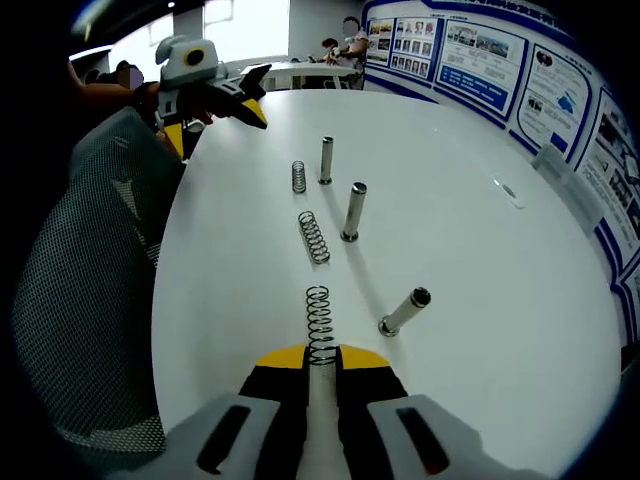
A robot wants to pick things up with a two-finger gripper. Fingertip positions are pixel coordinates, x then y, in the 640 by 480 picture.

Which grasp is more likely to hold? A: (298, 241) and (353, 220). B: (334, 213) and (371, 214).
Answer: B

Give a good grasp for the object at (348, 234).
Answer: [[337, 210], [370, 218]]

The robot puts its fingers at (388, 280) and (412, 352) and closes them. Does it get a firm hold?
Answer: Yes

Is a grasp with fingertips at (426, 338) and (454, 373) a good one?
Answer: No

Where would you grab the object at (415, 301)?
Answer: [[386, 295], [418, 333]]

